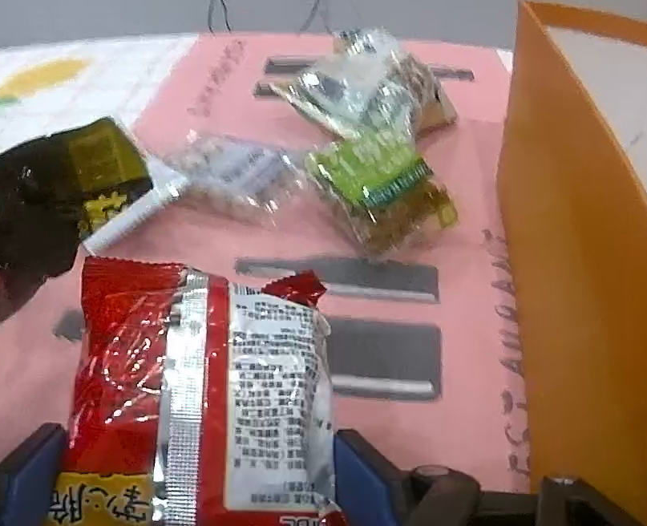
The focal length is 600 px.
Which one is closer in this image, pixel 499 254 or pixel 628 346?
pixel 628 346

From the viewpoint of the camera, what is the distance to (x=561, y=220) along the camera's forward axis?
0.680ft

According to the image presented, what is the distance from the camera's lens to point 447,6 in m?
1.359

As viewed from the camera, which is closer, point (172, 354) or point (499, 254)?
point (172, 354)

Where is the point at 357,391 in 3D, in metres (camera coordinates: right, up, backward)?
(0.014, -0.049, -0.230)

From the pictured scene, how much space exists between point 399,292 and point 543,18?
0.158 meters

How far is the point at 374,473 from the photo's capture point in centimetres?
10.6

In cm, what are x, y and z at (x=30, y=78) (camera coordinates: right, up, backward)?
(-26.4, 17.7, -49.2)

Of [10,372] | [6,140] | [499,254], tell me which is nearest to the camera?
[10,372]

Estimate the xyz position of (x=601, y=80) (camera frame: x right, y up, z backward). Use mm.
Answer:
(153, 97, -290)

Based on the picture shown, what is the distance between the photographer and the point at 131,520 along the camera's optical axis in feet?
0.345

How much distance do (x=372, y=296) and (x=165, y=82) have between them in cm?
28.7

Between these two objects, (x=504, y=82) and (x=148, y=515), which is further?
(x=504, y=82)

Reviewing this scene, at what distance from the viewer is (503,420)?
0.225 meters

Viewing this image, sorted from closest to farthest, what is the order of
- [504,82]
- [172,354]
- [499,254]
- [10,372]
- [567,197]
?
1. [172,354]
2. [567,197]
3. [10,372]
4. [499,254]
5. [504,82]

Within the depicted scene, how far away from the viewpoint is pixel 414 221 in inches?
11.43

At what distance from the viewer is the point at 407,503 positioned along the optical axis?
94 millimetres

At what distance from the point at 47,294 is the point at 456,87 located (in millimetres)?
332

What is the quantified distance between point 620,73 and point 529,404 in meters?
0.185

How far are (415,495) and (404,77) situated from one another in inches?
11.34

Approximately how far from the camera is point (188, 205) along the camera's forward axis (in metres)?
0.316

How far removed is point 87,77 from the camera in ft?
1.566

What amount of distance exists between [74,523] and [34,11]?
1711mm
